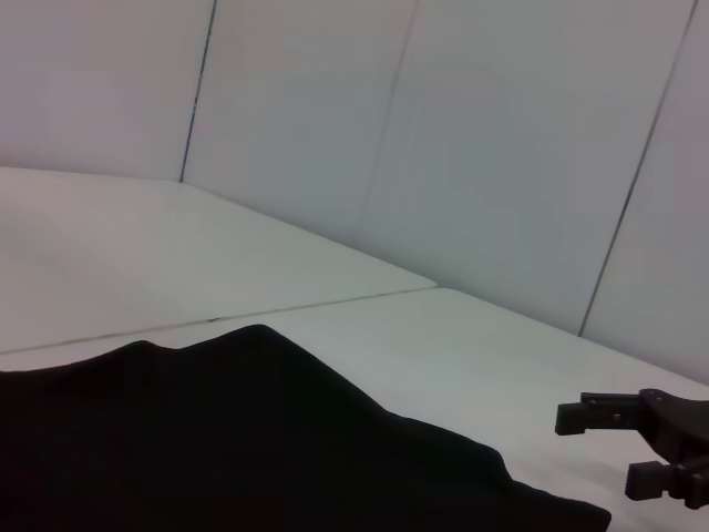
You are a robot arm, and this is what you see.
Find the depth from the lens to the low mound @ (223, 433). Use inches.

Roughly 15.5 in

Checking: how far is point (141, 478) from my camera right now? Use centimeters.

Roughly 33.8 cm

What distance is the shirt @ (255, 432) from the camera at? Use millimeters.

Roughly 404 mm

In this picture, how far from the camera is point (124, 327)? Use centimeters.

Roughly 53.1 cm

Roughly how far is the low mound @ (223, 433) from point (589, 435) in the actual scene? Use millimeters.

Roughly 316 mm

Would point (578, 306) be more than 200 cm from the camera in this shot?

No

